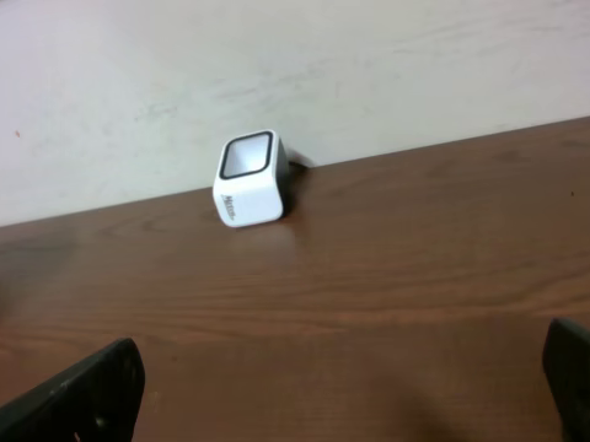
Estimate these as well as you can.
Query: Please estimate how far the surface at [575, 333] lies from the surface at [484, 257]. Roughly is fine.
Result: 11 in
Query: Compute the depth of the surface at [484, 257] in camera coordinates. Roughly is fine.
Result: 13 in
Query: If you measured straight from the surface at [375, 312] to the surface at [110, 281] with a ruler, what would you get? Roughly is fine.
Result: 14 in
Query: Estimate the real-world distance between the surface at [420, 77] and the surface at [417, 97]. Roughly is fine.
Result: 1 in
